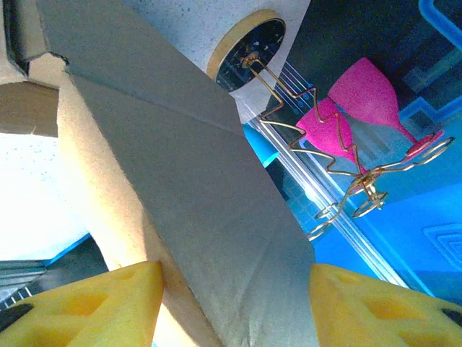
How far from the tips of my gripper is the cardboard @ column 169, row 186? 1.6 in
